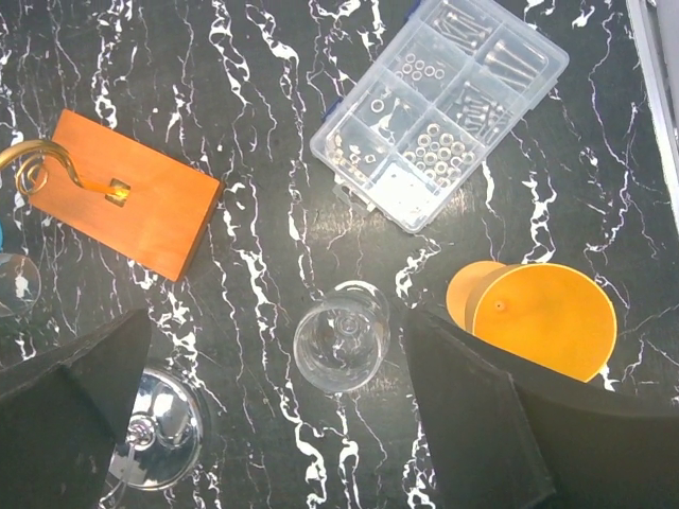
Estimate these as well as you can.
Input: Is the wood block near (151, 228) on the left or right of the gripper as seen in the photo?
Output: left
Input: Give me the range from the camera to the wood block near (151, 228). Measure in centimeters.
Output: 50.5cm
